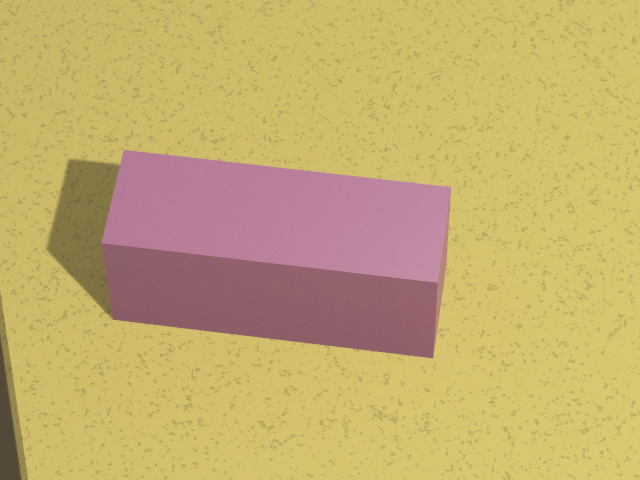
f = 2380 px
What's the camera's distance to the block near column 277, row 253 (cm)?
68.0
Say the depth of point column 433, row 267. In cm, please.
67.7
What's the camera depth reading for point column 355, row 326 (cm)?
70.0
